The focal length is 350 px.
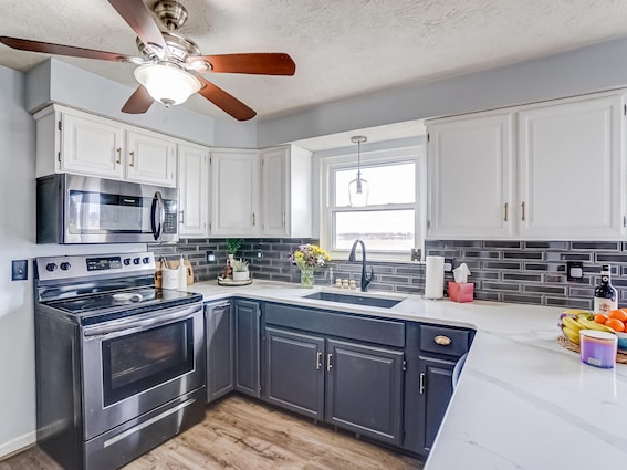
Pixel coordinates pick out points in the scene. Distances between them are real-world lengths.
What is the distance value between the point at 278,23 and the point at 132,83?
4.19 ft

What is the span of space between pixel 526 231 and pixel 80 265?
2878 mm

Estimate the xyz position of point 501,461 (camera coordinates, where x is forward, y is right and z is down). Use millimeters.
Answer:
(690, 382, 460)

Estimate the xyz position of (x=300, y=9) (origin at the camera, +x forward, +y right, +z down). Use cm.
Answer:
(154, -6, -101)

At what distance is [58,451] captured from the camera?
6.74ft

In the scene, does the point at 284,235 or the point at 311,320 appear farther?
the point at 284,235

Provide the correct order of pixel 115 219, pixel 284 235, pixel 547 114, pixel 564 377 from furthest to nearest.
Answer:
pixel 284 235 → pixel 115 219 → pixel 547 114 → pixel 564 377

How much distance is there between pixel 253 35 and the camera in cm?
175

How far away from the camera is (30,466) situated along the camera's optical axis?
2049mm

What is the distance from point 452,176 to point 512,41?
777 mm

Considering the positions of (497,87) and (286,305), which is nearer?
(497,87)

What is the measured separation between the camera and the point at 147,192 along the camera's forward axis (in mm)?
2560

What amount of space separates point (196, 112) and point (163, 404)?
2210 mm

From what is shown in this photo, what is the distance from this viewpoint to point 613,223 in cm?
179

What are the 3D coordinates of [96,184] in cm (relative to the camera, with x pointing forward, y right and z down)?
(226, -139, -33)

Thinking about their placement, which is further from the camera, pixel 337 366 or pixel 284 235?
pixel 284 235

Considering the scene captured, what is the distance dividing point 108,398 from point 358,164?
2.40m

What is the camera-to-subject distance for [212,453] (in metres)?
2.11

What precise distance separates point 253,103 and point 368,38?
1.17m

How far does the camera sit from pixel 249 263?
11.6 feet

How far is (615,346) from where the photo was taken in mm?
1176

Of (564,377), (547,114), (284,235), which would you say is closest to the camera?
(564,377)

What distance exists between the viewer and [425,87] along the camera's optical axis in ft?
7.41
